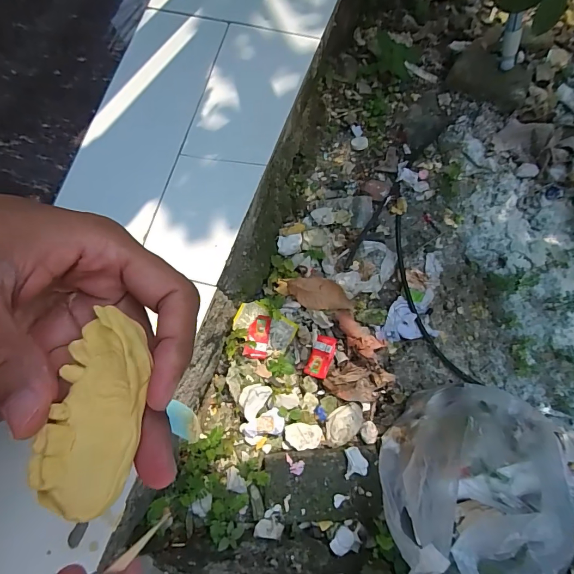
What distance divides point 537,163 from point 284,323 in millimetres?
549

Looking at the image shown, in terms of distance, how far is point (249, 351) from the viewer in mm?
579

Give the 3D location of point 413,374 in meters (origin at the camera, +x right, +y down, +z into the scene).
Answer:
(0.199, 0.138, 0.607)

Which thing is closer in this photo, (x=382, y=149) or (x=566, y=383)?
(x=566, y=383)

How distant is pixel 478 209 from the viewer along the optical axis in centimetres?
70.0

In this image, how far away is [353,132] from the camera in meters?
0.730

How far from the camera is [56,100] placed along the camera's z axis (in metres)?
0.555

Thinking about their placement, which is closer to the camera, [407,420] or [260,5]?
[407,420]

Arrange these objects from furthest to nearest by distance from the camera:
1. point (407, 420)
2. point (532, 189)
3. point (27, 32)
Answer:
point (532, 189)
point (27, 32)
point (407, 420)

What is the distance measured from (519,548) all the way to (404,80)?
2.558 feet

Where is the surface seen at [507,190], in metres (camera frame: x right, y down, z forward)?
(0.403, -0.176, 0.706)

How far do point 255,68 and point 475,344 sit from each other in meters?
0.541

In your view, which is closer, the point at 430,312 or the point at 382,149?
the point at 430,312

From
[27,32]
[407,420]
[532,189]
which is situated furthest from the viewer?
[532,189]

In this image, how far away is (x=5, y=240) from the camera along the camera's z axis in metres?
0.142

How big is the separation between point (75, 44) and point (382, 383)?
684 millimetres

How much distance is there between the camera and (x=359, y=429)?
1.783 feet

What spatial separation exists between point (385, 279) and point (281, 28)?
1.373 ft

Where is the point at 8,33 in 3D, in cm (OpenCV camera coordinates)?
(-42.2, -38.5, 58.5)

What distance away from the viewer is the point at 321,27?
1.880 feet

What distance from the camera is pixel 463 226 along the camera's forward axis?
69.0 centimetres

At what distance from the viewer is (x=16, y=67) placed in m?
0.571

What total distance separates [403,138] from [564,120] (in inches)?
13.01
